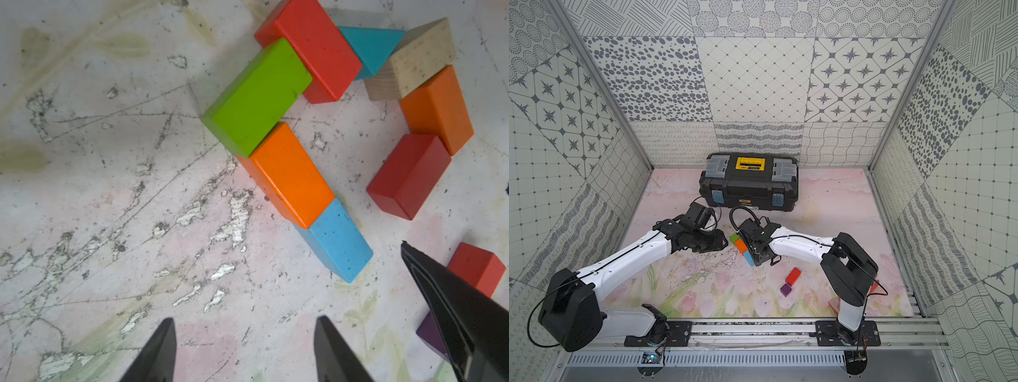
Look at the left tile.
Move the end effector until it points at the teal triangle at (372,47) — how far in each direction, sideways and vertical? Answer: Right: 8.0 centimetres, then up: 7.2 centimetres
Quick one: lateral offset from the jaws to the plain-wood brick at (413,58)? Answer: Right: 11.4 centimetres
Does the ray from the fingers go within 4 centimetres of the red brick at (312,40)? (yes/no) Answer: No
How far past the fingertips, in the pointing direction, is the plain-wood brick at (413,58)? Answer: Around 14.5 centimetres
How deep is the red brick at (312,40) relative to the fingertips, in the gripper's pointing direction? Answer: Around 11.7 centimetres
